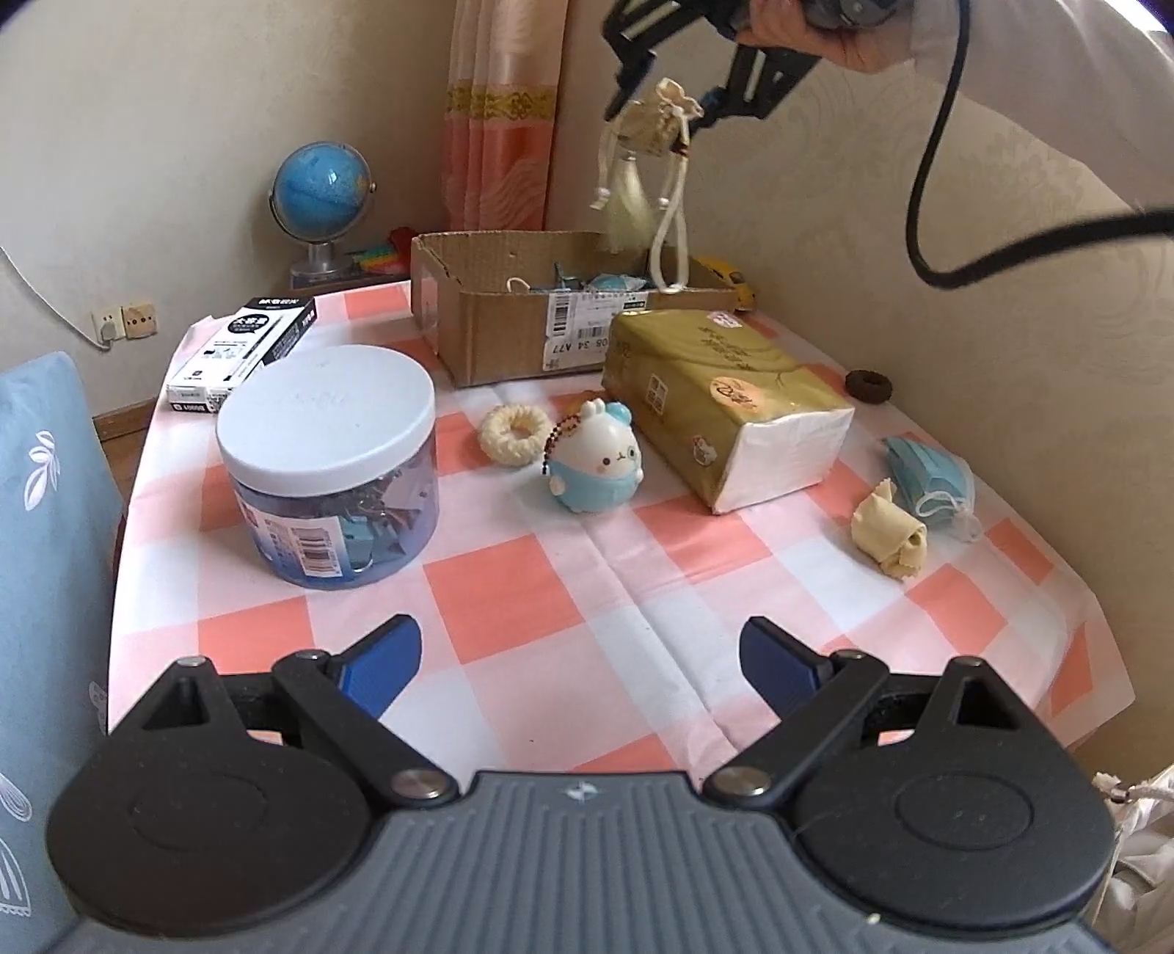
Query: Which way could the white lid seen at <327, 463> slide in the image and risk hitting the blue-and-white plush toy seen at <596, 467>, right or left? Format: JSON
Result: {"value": "right"}
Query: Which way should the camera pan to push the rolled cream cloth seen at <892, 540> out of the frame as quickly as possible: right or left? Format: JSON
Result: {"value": "left"}
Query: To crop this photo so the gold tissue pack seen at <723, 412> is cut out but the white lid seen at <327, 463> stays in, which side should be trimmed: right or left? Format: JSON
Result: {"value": "right"}
